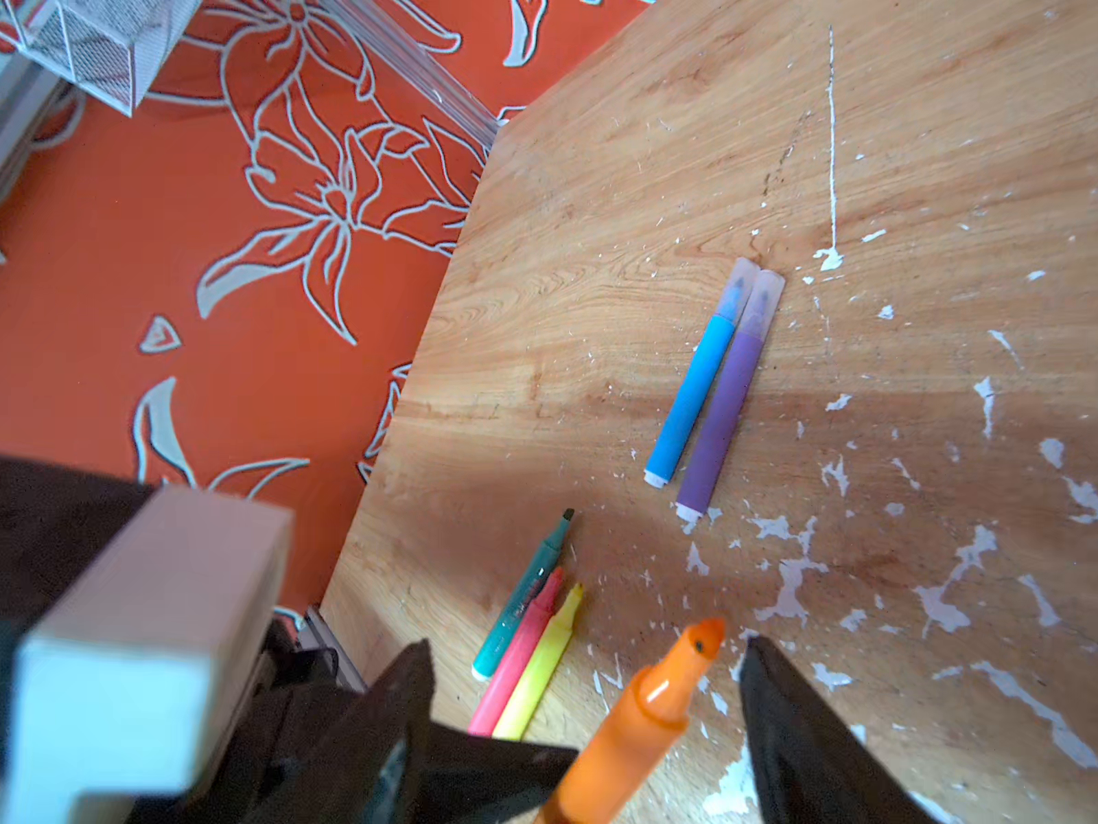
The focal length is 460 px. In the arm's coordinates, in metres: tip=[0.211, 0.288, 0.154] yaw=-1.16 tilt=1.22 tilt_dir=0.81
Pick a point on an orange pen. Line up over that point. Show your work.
Orange pen: pixel (642, 728)
Where the gripper would land: (583, 662)
Offset right in the picture ≈ -0.003 m
Offset up in the picture ≈ -0.011 m
Picture right, in the arm's axes = (cos(yaw), sin(yaw)) = (cos(-1.16), sin(-1.16)) = (0.399, -0.917)
Picture up, in the arm's axes = (-sin(yaw), cos(yaw)) = (0.917, 0.399)
Move = offset right × picture right + offset up × picture up = -0.003 × (0.399, -0.917) + (-0.011) × (0.917, 0.399) = (-0.011, -0.002) m
Goal = tip + move = (0.211, 0.288) + (-0.011, -0.002) = (0.200, 0.286) m
Length of the move = √((-0.011)² + (-0.002)²) = 0.011 m
Lined up before moving (within 0.02 m)? 0.011 < 0.02, so yes
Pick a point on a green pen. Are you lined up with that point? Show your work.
Green pen: pixel (551, 547)
Where the gripper would land: (583, 662)
Offset right in the picture ≈ -0.159 m
Offset up in the picture ≈ 0.079 m
Picture right, in the arm's axes = (cos(yaw), sin(yaw)) = (cos(-1.16), sin(-1.16)) = (0.399, -0.917)
Picture up, in the arm's axes = (-sin(yaw), cos(yaw)) = (0.917, 0.399)
Move = offset right × picture right + offset up × picture up = -0.159 × (0.399, -0.917) + 0.079 × (0.917, 0.399) = (0.009, 0.177) m
Goal = tip + move = (0.211, 0.288) + (0.009, 0.177) = (0.220, 0.465) m
Length of the move = √(0.009² + 0.177²) = 0.177 m
Lined up (within 0.02 m)? 0.177 ≥ 0.02, so no
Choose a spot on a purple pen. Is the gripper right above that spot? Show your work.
Purple pen: pixel (752, 330)
Where the gripper would land: (583, 662)
Offset right in the picture ≈ 0.002 m
Offset up in the picture ≈ 0.154 m
Picture right, in the arm's axes = (cos(yaw), sin(yaw)) = (cos(-1.16), sin(-1.16)) = (0.399, -0.917)
Picture up, in the arm's axes = (-sin(yaw), cos(yaw)) = (0.917, 0.399)
Move = offset right × picture right + offset up × picture up = 0.002 × (0.399, -0.917) + 0.154 × (0.917, 0.399) = (0.142, 0.060) m
Goal = tip + move = (0.211, 0.288) + (0.142, 0.060) = (0.353, 0.348) m
Length of the move = √(0.142² + 0.060²) = 0.154 m
Lined up (within 0.02 m)? 0.154 ≥ 0.02, so no
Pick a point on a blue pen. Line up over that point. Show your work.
Blue pen: pixel (707, 358)
Where the gripper would land: (583, 662)
Offset right in the picture ≈ -0.027 m (measured parallel to the ground, though from here the point appears right of the landing spot)
Offset up in the picture ≈ 0.151 m
Picture right, in the arm's axes = (cos(yaw), sin(yaw)) = (cos(-1.16), sin(-1.16)) = (0.399, -0.917)
Picture up, in the arm's axes = (-sin(yaw), cos(yaw)) = (0.917, 0.399)
Move = offset right × picture right + offset up × picture up = -0.027 × (0.399, -0.917) + 0.151 × (0.917, 0.399) = (0.128, 0.085) m
Goal = tip + move = (0.211, 0.288) + (0.128, 0.085) = (0.339, 0.373) m
Length of the move = √(0.128² + 0.085²) = 0.154 m
Lined up before moving (within 0.02 m)? 0.154 ≥ 0.02, so no
